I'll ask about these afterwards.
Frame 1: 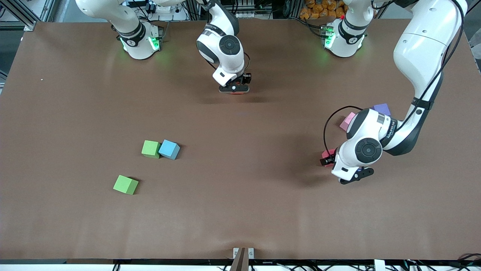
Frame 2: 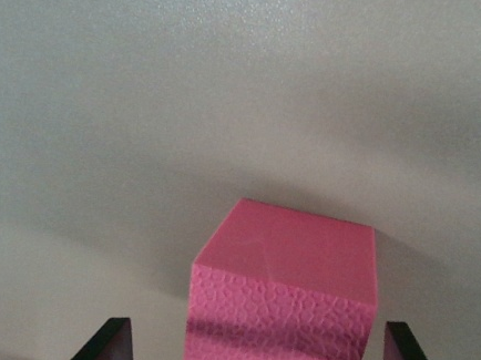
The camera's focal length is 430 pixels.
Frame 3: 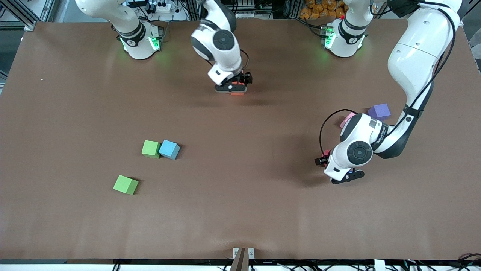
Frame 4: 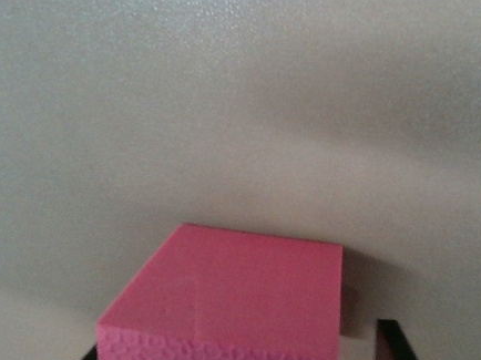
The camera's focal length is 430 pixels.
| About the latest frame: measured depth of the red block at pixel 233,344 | 11 centimeters |
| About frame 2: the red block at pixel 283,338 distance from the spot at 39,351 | 18 centimeters |
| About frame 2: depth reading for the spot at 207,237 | 20 centimeters |
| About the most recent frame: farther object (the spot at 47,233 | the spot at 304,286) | the spot at 47,233 |
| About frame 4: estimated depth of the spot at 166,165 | 16 centimeters |
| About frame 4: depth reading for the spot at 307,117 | 14 centimeters |
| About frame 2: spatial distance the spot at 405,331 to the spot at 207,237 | 10 centimeters |
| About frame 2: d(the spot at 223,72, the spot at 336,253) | 9 centimeters |
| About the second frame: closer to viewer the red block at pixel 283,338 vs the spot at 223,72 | the red block at pixel 283,338 |
